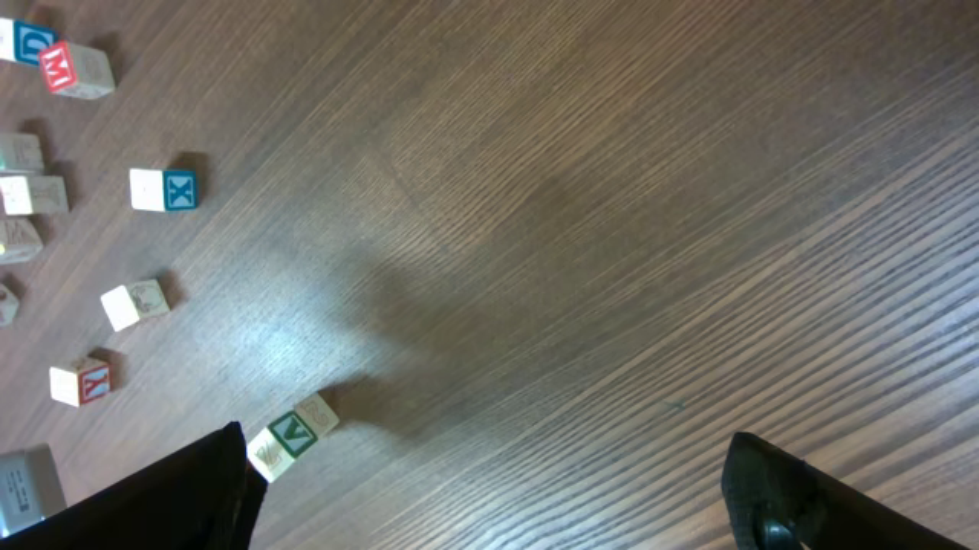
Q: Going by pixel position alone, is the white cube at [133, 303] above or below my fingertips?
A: above
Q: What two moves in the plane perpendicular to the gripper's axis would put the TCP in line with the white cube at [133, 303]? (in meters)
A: left: 0.277 m, down: 0.109 m
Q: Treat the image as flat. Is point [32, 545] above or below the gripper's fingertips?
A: below
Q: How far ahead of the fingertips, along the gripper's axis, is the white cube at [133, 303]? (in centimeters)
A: approx. 26.7 cm
